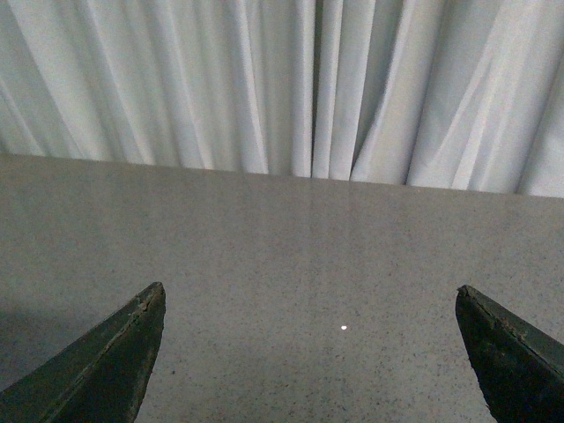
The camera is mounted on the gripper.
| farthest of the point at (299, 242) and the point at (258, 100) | The point at (258, 100). |
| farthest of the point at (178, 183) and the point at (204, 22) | The point at (178, 183). |
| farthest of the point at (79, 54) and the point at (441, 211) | The point at (79, 54). |
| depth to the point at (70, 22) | 0.636m. |
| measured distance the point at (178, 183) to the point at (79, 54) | 0.312m. |
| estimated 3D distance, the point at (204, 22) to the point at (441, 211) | 0.508m. |
